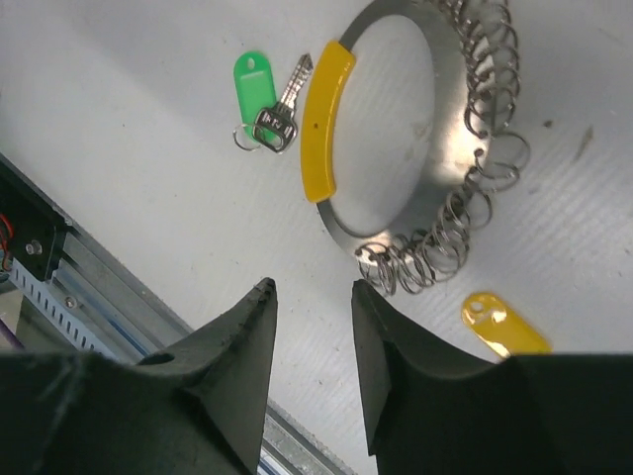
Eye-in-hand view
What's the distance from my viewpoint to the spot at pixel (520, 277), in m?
I'd estimate 0.183 m.

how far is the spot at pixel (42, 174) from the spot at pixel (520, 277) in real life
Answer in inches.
approx 14.0 in

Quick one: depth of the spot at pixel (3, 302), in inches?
It's 15.6 in away.

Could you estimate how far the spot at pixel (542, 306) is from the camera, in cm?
The spot at pixel (542, 306) sits about 18.2 cm away.

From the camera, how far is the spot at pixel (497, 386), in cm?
It's roughly 3.7 cm from the lens.

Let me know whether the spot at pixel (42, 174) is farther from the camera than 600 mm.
no

